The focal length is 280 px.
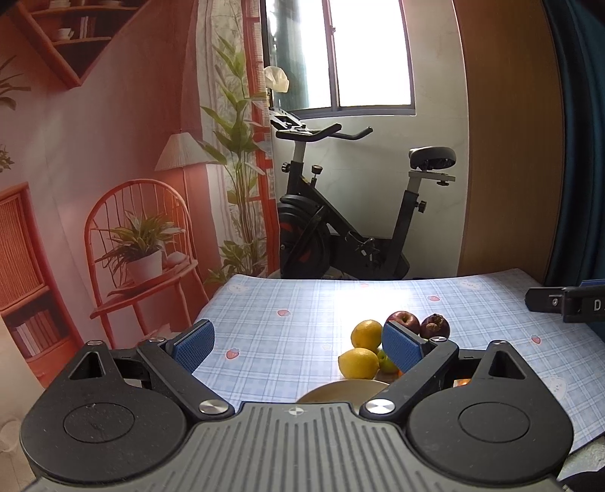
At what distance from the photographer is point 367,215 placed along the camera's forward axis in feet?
5.108

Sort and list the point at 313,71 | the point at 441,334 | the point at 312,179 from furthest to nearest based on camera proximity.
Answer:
the point at 313,71 → the point at 312,179 → the point at 441,334

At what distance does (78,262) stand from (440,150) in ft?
4.080

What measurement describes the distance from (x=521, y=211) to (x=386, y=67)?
1194 mm

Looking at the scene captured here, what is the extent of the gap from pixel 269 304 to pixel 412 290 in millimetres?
345

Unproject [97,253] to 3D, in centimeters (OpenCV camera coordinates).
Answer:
(-58.9, -0.8, 68.5)

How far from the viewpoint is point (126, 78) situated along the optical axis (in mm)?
616

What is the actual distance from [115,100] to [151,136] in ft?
0.597

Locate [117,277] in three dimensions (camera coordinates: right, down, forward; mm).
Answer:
(-561, 65, 753)

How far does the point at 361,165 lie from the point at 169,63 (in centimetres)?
109.3

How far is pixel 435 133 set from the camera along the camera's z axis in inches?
46.68

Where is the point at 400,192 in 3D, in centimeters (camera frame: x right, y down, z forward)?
(55.5, -34.0, 141.3)

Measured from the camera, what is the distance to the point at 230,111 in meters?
1.019

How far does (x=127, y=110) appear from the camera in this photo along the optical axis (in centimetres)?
66.1

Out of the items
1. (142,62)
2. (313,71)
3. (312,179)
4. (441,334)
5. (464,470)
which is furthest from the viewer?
(313,71)

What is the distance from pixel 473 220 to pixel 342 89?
4.018 ft

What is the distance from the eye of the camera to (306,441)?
0.160 feet

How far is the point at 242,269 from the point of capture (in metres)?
1.235

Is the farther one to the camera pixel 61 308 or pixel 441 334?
pixel 61 308

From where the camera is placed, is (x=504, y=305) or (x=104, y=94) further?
(x=104, y=94)

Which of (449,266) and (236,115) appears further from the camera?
(449,266)

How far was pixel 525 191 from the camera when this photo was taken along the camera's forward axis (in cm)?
59.5

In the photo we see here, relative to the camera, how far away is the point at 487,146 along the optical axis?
61.8cm
